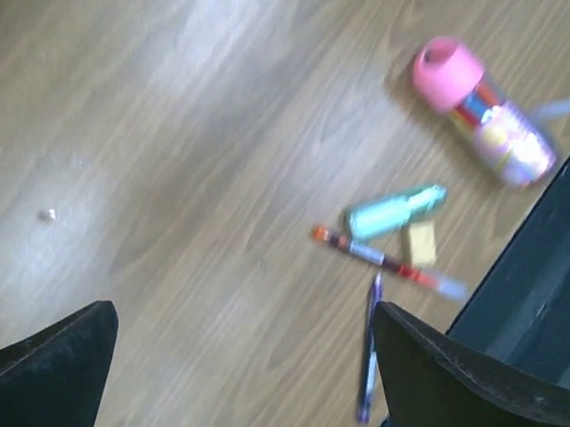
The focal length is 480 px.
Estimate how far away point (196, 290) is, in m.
0.348
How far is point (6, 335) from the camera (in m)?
0.319
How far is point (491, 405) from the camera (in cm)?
7.4
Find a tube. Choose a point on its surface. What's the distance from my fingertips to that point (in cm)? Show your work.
Where the fingertips would meet: pixel (242, 312), depth ≈ 14.9 cm
Tube: pixel (483, 111), depth ≈ 34.8 cm
Forward = object depth - fingertip depth = 34.8 - 14.9 = 19.9 cm
Right of the fingertips ≈ 16.6 cm
Down from the fingertips ≈ -12.0 cm
Total distance = √(forward² + right² + down²) = √(19.9² + 16.6² + (-12.0)²) = 28.6 cm
